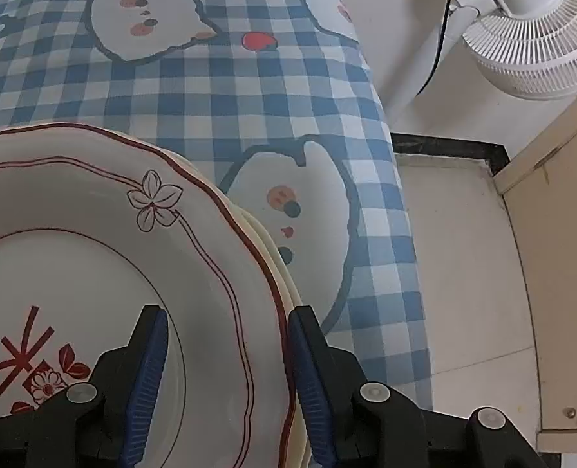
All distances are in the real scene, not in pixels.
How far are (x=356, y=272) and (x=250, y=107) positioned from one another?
105 millimetres

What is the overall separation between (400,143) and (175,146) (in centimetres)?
102.1

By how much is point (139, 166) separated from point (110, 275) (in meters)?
0.04

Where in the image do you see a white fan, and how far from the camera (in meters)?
(538, 21), 0.395 meters

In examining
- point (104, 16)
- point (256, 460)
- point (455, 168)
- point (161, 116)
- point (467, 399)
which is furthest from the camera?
point (455, 168)

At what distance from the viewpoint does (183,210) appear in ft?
0.39

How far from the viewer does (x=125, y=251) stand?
0.421ft

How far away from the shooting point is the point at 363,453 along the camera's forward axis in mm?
69

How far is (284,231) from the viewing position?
0.19m

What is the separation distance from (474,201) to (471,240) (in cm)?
13.6

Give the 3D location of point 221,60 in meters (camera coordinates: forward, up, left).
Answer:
(0.219, 0.104, 0.038)

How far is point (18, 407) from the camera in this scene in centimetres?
10.8

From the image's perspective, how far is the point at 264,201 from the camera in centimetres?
19.0

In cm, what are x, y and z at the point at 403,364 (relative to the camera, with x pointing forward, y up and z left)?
(17.6, -6.1, -5.6)

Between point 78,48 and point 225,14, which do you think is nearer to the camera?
point 78,48

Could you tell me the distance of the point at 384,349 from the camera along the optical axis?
0.18 metres

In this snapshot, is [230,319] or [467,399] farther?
[467,399]

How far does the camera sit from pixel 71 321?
0.403 ft
